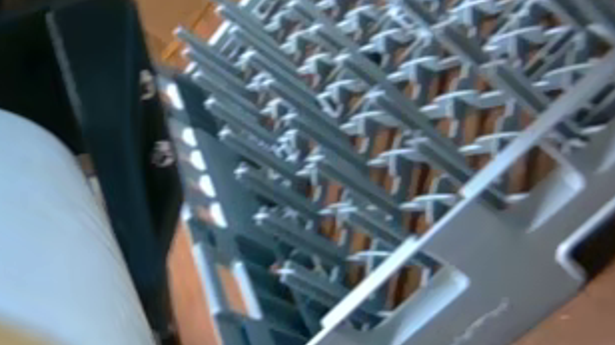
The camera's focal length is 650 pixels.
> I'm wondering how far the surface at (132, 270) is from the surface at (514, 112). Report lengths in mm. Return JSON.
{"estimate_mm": 352}
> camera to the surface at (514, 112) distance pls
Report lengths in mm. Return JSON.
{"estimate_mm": 425}
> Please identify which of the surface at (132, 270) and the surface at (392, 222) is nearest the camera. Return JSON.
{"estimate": "surface at (132, 270)"}
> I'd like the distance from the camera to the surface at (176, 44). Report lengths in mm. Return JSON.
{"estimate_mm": 804}
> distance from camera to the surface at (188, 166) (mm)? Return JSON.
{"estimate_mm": 554}
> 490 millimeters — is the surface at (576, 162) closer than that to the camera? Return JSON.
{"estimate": true}
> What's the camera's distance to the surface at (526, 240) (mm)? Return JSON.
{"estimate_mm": 336}
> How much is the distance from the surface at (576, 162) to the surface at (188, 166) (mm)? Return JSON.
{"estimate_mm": 320}
